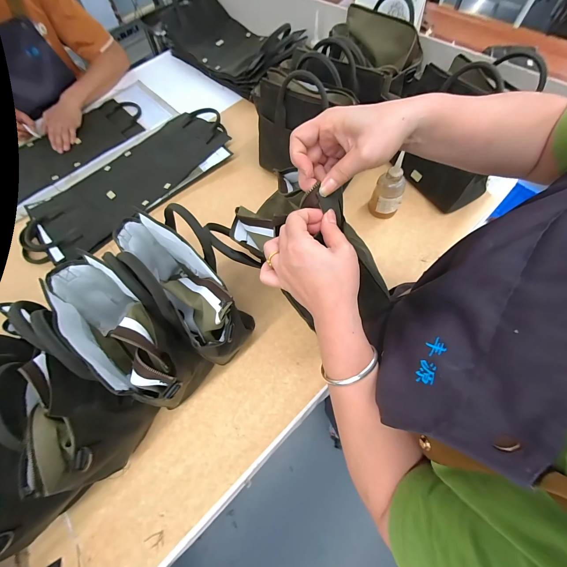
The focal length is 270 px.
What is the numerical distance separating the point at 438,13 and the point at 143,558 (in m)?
1.65

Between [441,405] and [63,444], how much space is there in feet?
1.44

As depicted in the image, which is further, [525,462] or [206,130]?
[206,130]

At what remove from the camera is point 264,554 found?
3.569ft

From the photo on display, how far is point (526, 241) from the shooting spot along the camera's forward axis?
197mm

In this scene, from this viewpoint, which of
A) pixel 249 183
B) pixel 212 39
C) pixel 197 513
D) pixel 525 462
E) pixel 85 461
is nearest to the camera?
pixel 525 462

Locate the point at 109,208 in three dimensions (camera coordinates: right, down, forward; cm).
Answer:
(-45.8, -19.8, 71.0)

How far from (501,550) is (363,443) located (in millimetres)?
111

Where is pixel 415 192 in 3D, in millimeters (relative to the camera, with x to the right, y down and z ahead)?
(323, -225, 663)

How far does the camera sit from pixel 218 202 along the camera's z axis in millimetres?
722

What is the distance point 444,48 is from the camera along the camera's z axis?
0.59m

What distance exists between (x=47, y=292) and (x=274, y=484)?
1.30m

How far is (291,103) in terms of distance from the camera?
55.2 centimetres

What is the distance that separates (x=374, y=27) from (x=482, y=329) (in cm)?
78.9

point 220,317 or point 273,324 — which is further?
point 273,324

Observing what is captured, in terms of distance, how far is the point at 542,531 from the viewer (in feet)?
0.42

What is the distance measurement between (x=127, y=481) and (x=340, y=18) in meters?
1.15

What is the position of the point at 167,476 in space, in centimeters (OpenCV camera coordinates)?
(-19.7, 32.7, 45.7)

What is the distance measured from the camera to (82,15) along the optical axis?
817 millimetres

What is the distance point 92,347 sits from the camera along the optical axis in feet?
1.35

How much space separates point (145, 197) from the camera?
71.5 cm

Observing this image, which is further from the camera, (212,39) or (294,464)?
(294,464)

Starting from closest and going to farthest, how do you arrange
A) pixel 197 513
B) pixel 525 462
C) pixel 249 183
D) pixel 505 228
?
pixel 525 462
pixel 505 228
pixel 197 513
pixel 249 183
